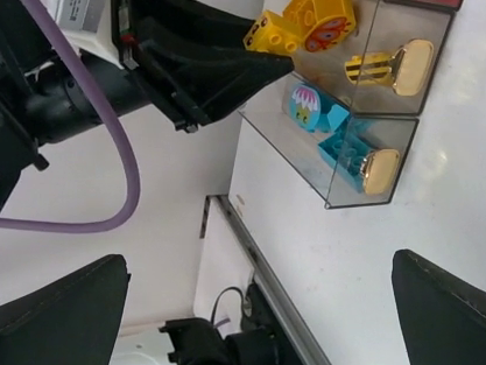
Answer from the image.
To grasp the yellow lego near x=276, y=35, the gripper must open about 3.7 centimeters.
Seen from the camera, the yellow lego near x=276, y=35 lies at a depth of 34.1 centimeters.
